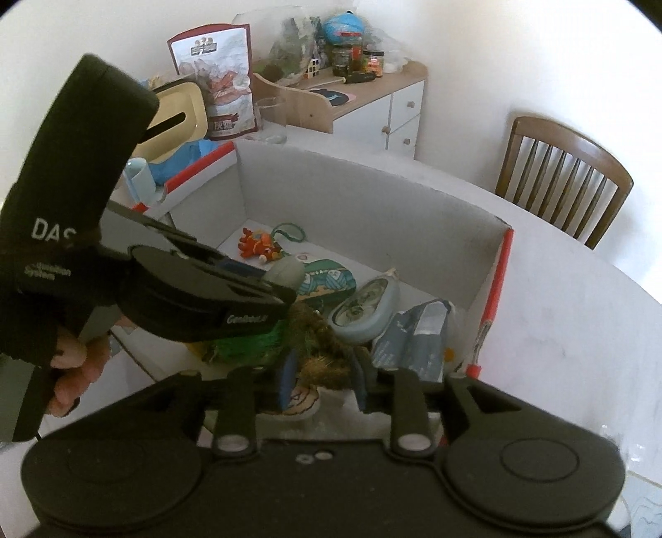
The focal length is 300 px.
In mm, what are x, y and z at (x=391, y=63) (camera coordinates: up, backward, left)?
(679, -769, -209)

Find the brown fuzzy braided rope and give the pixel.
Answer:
(321, 352)

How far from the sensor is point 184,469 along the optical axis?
4.5 cm

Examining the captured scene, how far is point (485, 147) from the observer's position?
90.3cm

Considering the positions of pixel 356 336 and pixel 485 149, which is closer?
pixel 356 336

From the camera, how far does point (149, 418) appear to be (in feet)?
0.191

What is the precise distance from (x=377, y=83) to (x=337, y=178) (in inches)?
25.54

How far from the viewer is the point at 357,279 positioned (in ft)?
0.994

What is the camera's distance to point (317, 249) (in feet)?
1.080

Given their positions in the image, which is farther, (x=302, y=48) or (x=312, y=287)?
(x=302, y=48)

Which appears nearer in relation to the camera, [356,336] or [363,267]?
[356,336]

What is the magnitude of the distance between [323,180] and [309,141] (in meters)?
0.288

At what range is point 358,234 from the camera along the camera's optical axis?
290 millimetres

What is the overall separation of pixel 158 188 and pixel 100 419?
45.0 centimetres

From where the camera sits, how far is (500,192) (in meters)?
0.881

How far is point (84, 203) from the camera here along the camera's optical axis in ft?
0.239

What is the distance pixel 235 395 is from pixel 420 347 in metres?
0.131

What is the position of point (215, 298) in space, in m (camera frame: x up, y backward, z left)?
(-0.006, -0.107, 0.040)
